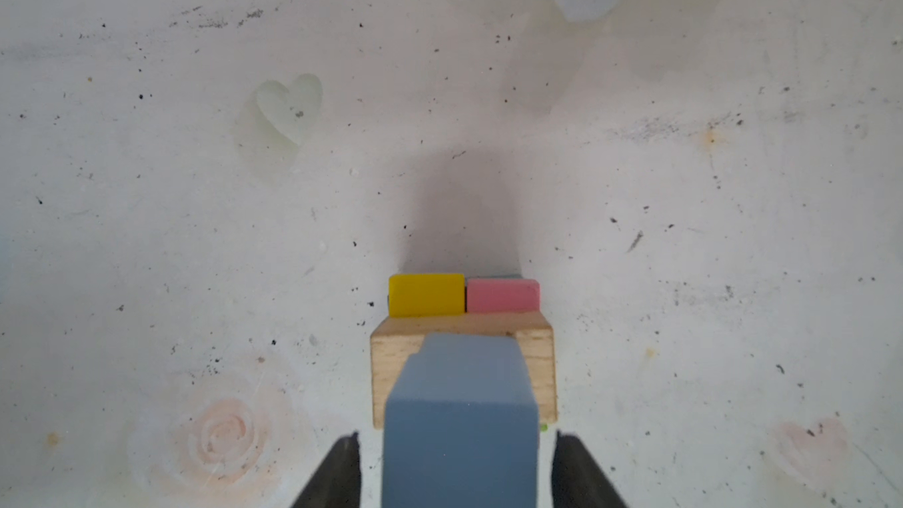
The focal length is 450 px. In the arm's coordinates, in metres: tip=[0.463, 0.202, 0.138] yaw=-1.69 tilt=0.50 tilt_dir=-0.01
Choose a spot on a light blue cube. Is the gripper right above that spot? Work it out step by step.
Light blue cube: at (462, 411)
Going straight down, the gripper lands at: (451, 462)
Offset right in the picture ~ 0.003 m
Offset up in the picture ~ 0.012 m
Picture right, in the arm's axes = (cos(yaw), sin(yaw)) = (cos(-1.69), sin(-1.69)) = (-0.119, -0.993)
Picture up, in the arm's axes = (-sin(yaw), cos(yaw)) = (0.993, -0.119)
Move = offset right * picture right + offset up * picture up = 0.003 * (-0.119, -0.993) + 0.012 * (0.993, -0.119) = (0.012, -0.004) m
Target = tip + move = (0.463, 0.202) + (0.012, -0.004) = (0.475, 0.198) m
Distance to move = sqrt(0.012**2 + (-0.004)**2) = 0.013 m
Lined up (within 0.02 m)? 0.013 < 0.02, so yes
